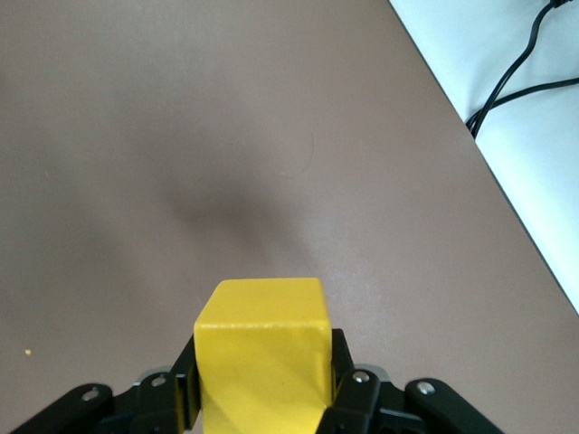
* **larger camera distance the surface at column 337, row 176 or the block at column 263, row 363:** surface at column 337, row 176
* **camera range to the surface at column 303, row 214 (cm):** 34.5
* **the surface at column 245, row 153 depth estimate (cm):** 34.5
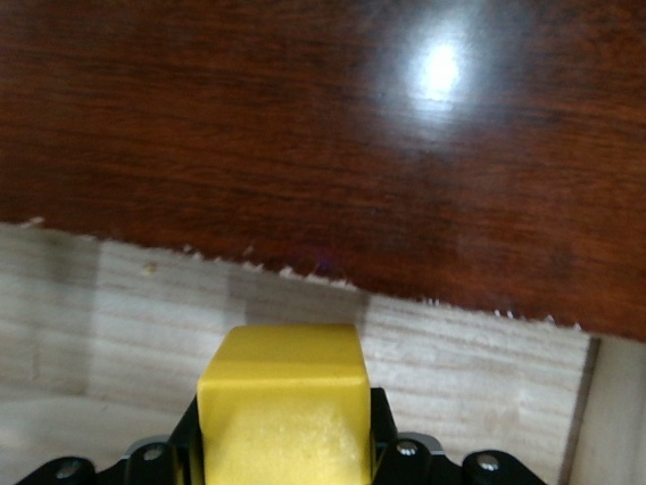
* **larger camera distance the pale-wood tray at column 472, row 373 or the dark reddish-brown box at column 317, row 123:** pale-wood tray
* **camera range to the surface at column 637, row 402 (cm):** 17.0
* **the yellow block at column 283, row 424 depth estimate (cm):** 12.5
